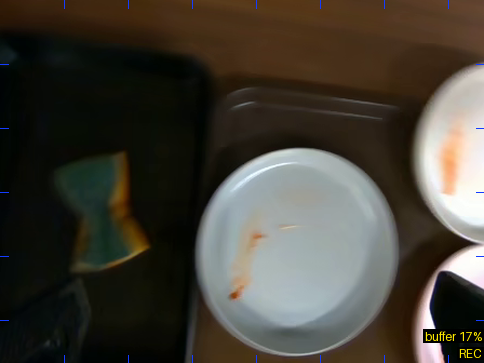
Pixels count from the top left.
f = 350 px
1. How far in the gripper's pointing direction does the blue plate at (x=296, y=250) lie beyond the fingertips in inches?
Approximately 7.9 inches
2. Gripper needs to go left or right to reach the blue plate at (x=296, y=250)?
Right
